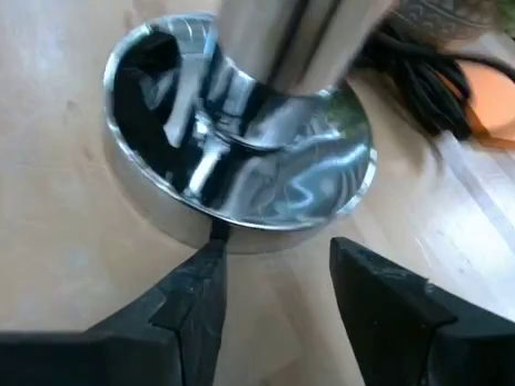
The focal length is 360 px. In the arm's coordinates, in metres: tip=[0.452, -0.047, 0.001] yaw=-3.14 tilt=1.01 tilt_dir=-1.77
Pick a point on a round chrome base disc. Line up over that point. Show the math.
Round chrome base disc: at (278, 193)
Going straight down, the gripper lands at: (273, 270)
Error right in the image ≈ -0.005 m
Error up in the image ≈ 0.017 m
Image right, in the arm's axes = (cos(yaw), sin(yaw)) = (cos(-3.14), sin(-3.14)) = (-1.000, -0.002)
Image up, in the arm's axes = (-sin(yaw), cos(yaw)) = (0.002, -1.000)
Move = error right * image right + error up * image up = -0.005 * (-1.000, -0.002) + 0.017 * (0.002, -1.000) = (0.005, -0.017) m
Goal = tip + move = (0.452, -0.047) + (0.005, -0.017) = (0.457, -0.064) m
Distance to move = sqrt(0.005^2 + (-0.017)^2) = 0.018 m
Lined up before the move (within 0.02 m)? 0.018 < 0.02, so yes
